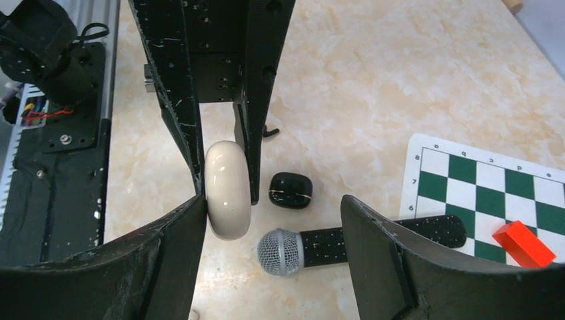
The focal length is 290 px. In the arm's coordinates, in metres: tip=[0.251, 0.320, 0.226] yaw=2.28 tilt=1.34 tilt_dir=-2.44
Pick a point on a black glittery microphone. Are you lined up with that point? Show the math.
Black glittery microphone: pixel (291, 251)
Spot straight below the gripper: (271, 254)
Offset right in the picture ≈ 0.020 m
Offset up in the picture ≈ 0.002 m
Picture right, in the arm's axes = (cos(yaw), sin(yaw)) = (cos(2.28), sin(2.28)) = (-0.651, 0.759)
Picture up, in the arm's axes = (-sin(yaw), cos(yaw)) = (-0.759, -0.651)
Move = offset right × picture right + offset up × picture up = 0.020 × (-0.651, 0.759) + 0.002 × (-0.759, -0.651) = (-0.015, 0.014) m
New position = tip + move = (0.251, 0.320) + (-0.015, 0.014) = (0.236, 0.334) m
Length of the move = √((-0.015)² + 0.014²) = 0.021 m
Lined up (within 0.02 m)? 0.021 ≥ 0.02, so no
